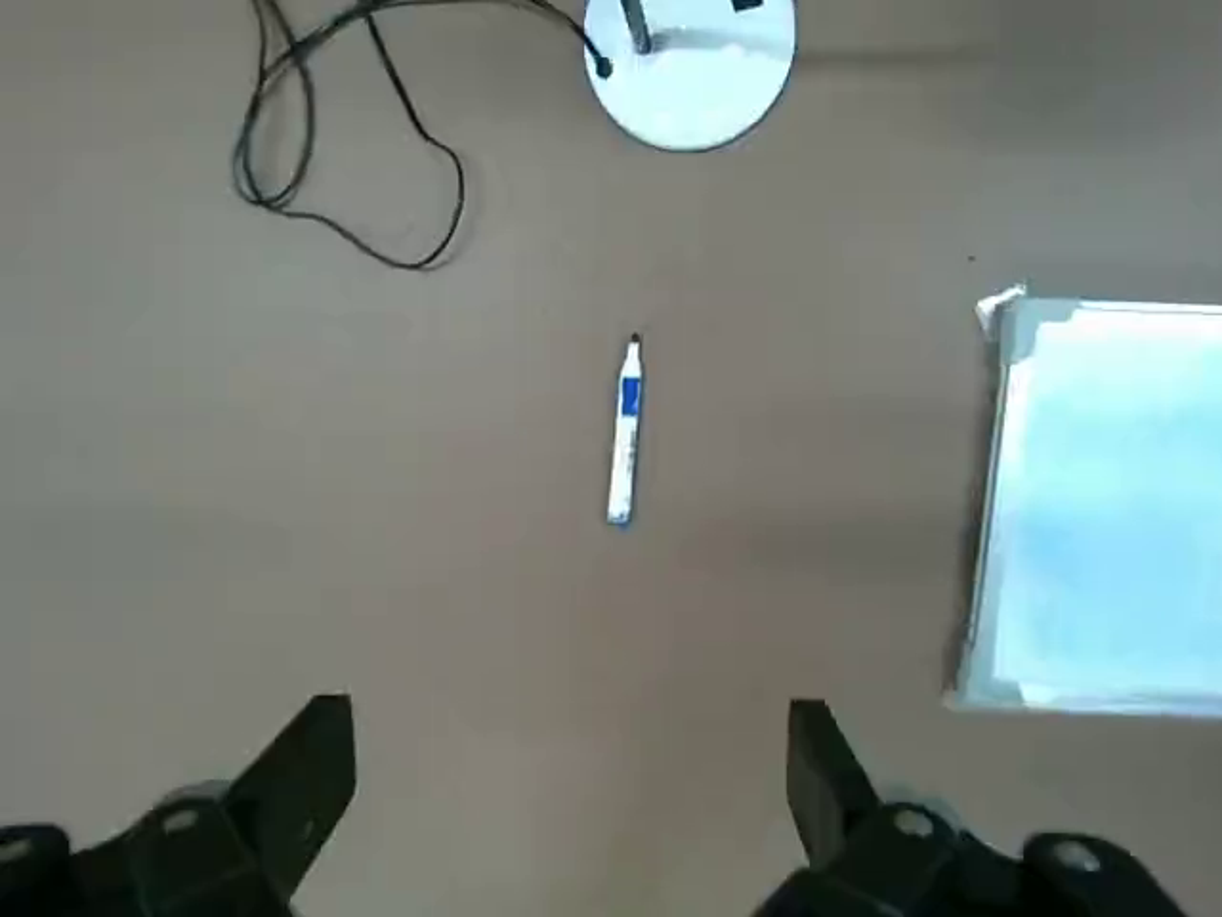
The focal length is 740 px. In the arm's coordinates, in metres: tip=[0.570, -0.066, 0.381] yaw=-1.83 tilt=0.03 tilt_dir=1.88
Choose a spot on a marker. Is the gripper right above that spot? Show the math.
Marker: at (631, 373)
Spot straight below the gripper: (626, 463)
Gap right in the image ≈ 0.004 m
Gap up in the image ≈ 0.064 m
Image right, in the arm's axes = (cos(yaw), sin(yaw)) = (cos(-1.83), sin(-1.83)) = (-0.256, -0.967)
Image up, in the arm's axes = (-sin(yaw), cos(yaw)) = (0.967, -0.256)
Move = gap right · image right + gap up · image up = 0.004 · (-0.256, -0.967) + 0.064 · (0.967, -0.256) = (0.061, -0.020) m
New position = tip + move = (0.570, -0.066) + (0.061, -0.020) = (0.631, -0.086) m
Length of the move = √(0.061² + (-0.020)²) = 0.064 m
Lined up (within 0.02 m)? 0.064 ≥ 0.02, so no
